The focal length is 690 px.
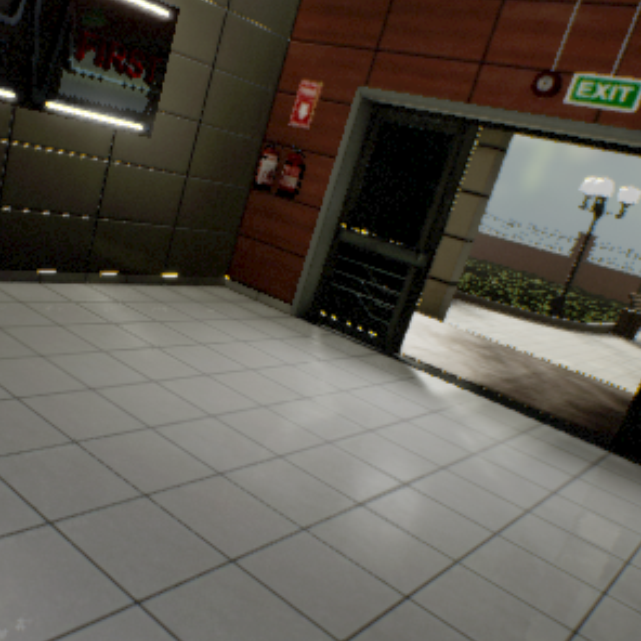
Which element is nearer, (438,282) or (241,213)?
(241,213)

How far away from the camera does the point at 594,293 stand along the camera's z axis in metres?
29.1

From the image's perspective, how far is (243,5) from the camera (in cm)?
649

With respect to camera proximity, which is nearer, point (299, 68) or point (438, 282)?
point (299, 68)

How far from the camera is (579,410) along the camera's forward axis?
6.81 m

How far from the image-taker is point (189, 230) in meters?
6.92

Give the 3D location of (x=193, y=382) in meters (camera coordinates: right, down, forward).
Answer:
(-0.83, 0.40, 4.39)

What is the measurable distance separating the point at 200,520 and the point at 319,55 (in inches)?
215

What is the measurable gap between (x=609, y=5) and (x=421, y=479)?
3948 millimetres

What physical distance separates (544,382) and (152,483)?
5470 millimetres

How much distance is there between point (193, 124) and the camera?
647 cm

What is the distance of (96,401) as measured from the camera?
3601 mm

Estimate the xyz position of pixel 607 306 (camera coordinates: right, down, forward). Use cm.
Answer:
(868, -36, 2421)

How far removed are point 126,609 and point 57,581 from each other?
25cm

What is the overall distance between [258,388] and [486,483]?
150 cm

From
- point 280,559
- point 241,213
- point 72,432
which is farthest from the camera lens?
point 241,213

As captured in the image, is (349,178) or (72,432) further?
(349,178)

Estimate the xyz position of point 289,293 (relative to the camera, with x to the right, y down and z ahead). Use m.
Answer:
(-0.37, -0.27, 7.26)

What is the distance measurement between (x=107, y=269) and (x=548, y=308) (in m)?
14.8

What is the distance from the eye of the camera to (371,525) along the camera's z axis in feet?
10.8

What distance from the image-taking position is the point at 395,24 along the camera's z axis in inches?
261

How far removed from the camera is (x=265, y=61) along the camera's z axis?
7001 millimetres

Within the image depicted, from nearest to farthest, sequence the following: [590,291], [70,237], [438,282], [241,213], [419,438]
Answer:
1. [419,438]
2. [70,237]
3. [241,213]
4. [438,282]
5. [590,291]
